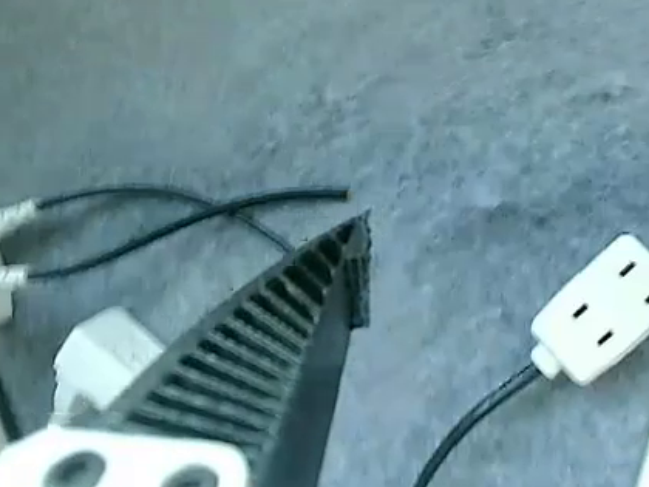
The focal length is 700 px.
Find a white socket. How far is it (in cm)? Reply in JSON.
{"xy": [604, 311], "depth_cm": 23.9}
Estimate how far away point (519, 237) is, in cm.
26.5
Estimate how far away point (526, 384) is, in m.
0.262
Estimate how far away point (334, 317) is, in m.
0.112
